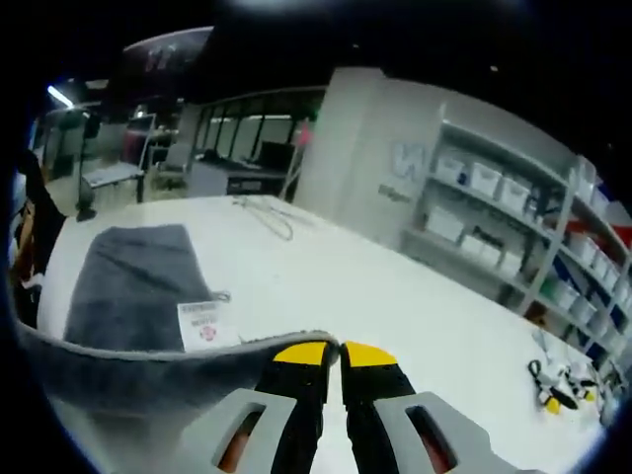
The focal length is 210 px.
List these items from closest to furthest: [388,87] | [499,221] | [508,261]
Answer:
[508,261], [499,221], [388,87]

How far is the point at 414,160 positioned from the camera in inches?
89.39

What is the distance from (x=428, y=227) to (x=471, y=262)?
58.7 centimetres

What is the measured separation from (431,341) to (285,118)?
4.504 m

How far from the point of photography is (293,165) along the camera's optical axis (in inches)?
109.72

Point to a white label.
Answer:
(204, 327)

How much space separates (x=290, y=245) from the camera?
66.9cm

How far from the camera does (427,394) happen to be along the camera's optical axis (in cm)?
5.2

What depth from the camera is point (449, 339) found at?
1.358 feet

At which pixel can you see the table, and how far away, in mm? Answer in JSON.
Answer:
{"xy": [395, 297], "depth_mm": 543}

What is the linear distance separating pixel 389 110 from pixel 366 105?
0.314 metres

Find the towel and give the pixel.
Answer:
(133, 286)

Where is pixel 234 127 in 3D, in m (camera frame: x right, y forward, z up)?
(-2.451, 4.439, 3.084)

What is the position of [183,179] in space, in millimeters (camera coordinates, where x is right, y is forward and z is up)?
(-2621, 2980, 1210)

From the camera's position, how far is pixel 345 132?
96.66 inches

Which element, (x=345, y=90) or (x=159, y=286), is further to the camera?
(x=345, y=90)

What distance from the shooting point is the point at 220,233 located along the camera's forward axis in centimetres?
59.2

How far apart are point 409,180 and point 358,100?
1.261 metres

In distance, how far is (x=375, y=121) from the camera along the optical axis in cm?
238.8

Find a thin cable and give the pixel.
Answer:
[268,216]

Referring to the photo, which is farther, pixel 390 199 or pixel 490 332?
pixel 390 199
